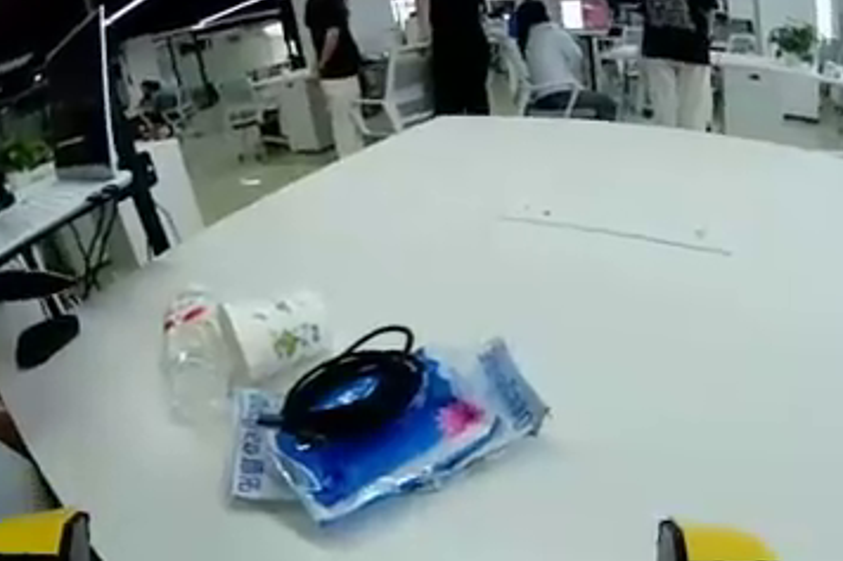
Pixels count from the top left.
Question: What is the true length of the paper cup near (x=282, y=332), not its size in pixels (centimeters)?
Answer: It's about 8.1 cm long.

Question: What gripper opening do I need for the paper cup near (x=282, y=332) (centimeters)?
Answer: Close to 5.5 cm.

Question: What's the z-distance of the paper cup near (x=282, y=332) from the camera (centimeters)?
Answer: Looks like 39.1 cm.

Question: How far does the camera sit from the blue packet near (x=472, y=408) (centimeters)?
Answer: About 32.2 cm from the camera.

